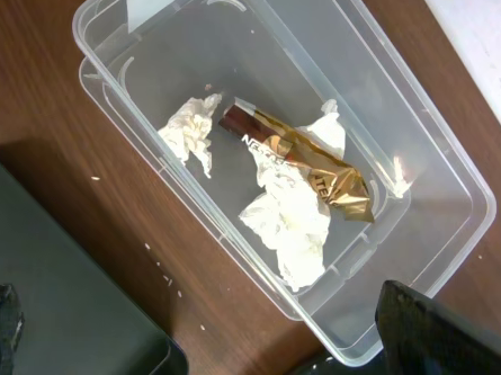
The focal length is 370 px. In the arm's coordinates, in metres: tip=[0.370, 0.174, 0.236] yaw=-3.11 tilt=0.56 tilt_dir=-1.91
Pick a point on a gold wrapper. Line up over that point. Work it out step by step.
Gold wrapper: pixel (334, 178)
Going straight down, the gripper lands at: (141, 224)
Error right in the image ≈ 0.168 m
Error up in the image ≈ 0.045 m
Image right, in the arm's axes = (cos(yaw), sin(yaw)) = (cos(-3.11), sin(-3.11)) = (-1.000, -0.032)
Image up, in the arm's axes = (-sin(yaw), cos(yaw)) = (0.032, -1.000)
Move = error right × image right + error up × image up = 0.168 × (-1.000, -0.032) + 0.045 × (0.032, -1.000) = (-0.167, -0.050) m
New position = tip + move = (0.370, 0.174) + (-0.167, -0.050) = (0.203, 0.124) m
Length of the move = √((-0.167)² + (-0.050)²) = 0.174 m
Lined up before moving (within 0.02 m)? 0.174 ≥ 0.02, so no
